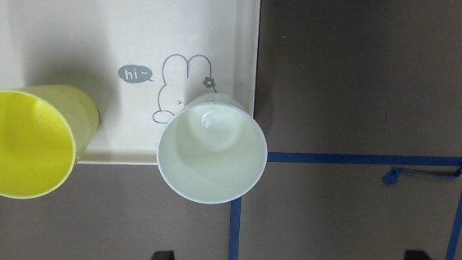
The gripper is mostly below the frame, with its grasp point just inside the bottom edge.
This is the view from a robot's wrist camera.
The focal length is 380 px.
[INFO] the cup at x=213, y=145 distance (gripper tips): 205 mm
